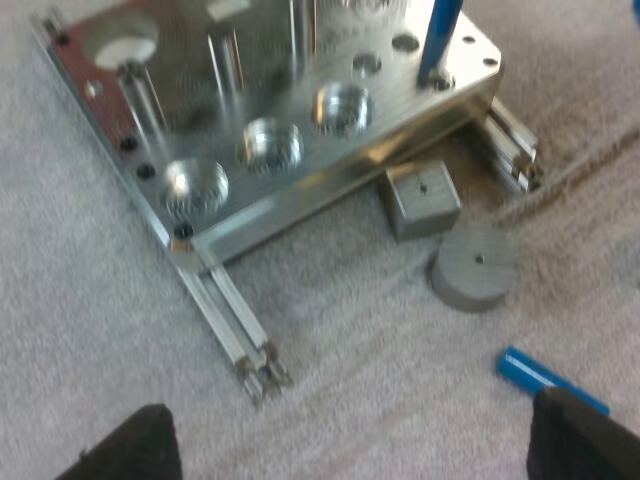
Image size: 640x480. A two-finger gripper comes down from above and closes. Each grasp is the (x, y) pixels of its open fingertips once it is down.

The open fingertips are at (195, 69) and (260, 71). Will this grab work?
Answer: Yes

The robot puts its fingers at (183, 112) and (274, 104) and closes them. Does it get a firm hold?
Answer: No

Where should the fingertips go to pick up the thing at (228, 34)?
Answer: [[195, 74], [258, 64]]

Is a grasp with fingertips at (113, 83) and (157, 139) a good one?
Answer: Yes

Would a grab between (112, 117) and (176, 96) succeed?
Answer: Yes

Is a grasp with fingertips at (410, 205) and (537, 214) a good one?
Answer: No

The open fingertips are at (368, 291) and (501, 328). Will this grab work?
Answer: No

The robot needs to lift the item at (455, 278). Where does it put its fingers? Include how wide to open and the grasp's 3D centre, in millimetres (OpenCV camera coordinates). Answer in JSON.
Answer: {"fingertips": [[402, 266], [538, 273]], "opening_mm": 86, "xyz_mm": [88, 12, 390]}

